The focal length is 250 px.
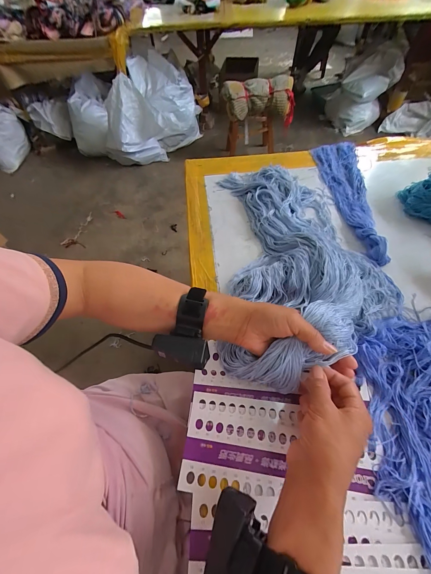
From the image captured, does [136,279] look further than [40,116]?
No

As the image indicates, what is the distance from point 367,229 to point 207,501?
51.5cm

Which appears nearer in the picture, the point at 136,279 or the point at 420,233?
the point at 136,279

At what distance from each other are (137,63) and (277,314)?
2.12 meters

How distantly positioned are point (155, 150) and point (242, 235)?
1552mm

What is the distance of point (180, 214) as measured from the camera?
152.4 centimetres

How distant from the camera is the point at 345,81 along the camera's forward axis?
1991 millimetres

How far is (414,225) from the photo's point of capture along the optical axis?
0.54 metres

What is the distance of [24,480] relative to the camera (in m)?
0.16

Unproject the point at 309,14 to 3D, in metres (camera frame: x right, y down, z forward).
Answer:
(0.600, -1.741, 1.604)

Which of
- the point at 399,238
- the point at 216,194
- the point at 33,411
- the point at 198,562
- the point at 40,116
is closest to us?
the point at 33,411

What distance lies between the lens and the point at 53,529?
0.534 feet

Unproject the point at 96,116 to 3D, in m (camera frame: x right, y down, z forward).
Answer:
(-0.834, -1.204, 1.773)

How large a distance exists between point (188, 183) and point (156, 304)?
41.7 cm

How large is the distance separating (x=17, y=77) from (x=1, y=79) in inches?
8.97

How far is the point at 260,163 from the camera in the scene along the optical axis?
67.3cm

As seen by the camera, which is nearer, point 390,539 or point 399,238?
point 390,539

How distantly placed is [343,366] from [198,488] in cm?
22.9

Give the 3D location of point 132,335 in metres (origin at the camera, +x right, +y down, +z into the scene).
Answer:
(-0.371, 0.218, 1.120)

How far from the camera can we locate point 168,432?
0.41 m

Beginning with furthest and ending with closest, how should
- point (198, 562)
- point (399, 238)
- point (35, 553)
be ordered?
point (399, 238)
point (198, 562)
point (35, 553)

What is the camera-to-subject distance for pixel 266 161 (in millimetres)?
673

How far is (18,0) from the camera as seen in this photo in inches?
66.49
